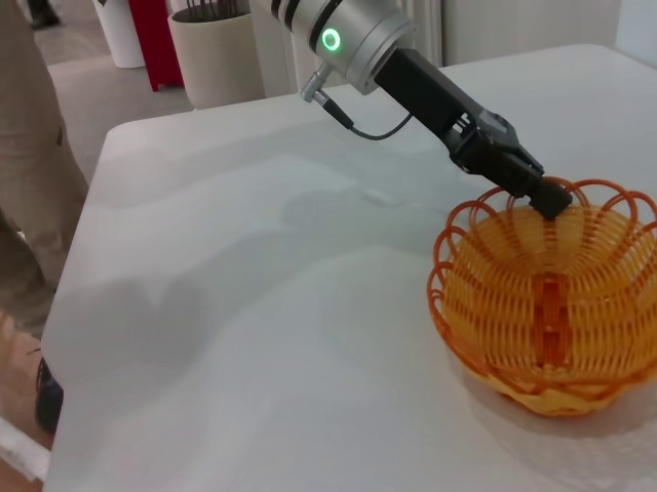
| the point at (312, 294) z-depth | 394 mm |
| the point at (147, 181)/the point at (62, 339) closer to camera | the point at (62, 339) |
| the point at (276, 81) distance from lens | 1844 mm |
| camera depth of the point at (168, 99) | 2601 mm |
